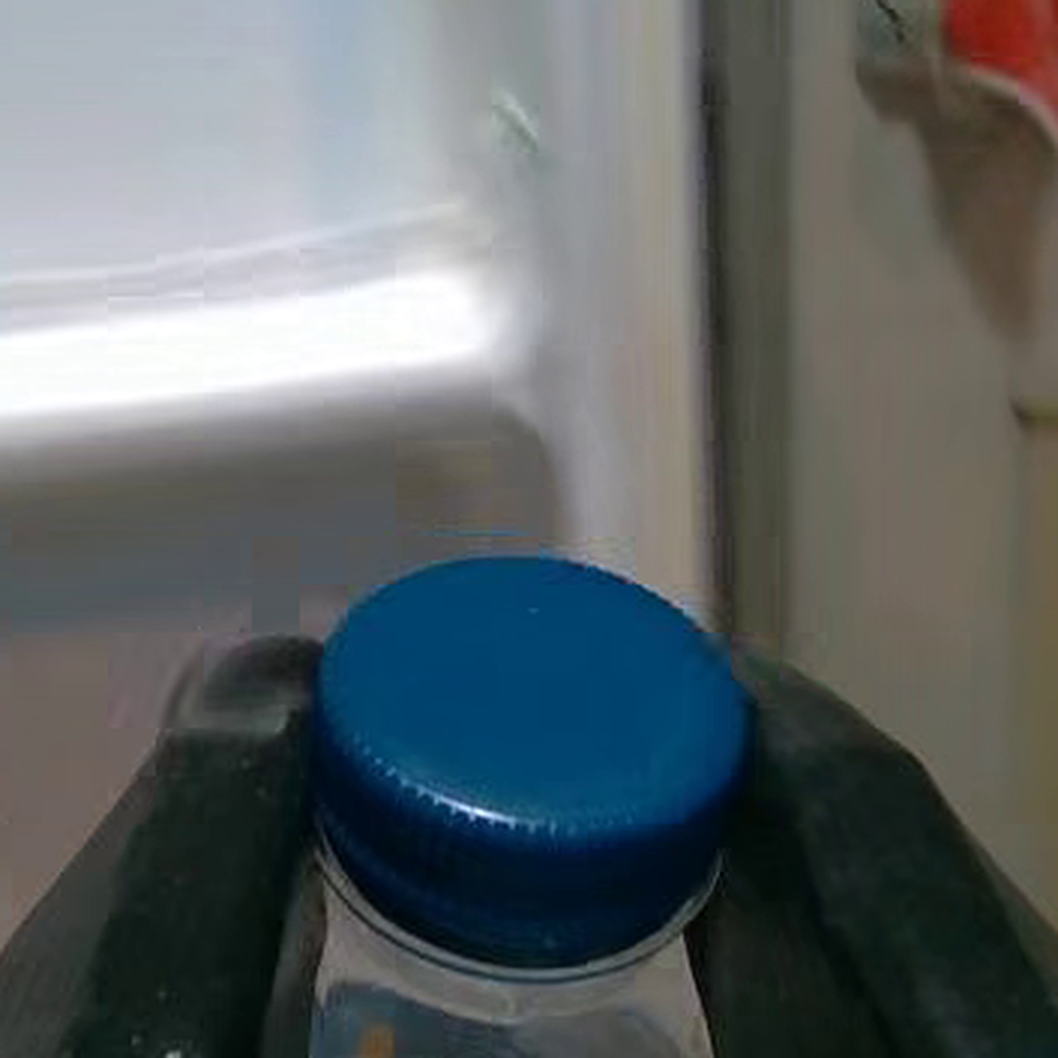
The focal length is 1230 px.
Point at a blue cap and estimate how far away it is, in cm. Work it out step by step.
Position in the image: (531, 726)
Opposite edges: (316, 762), (738, 762)
Apparent span = 738 − 316 = 422 px
Physical span ≈ 2.6 cm
Distance from the camera = focal length × physical span / apparent span = 1230 × 2.6 / 422 = 7.6 cm
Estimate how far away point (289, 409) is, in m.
0.29
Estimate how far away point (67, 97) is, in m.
0.29
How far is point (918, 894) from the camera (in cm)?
6.4
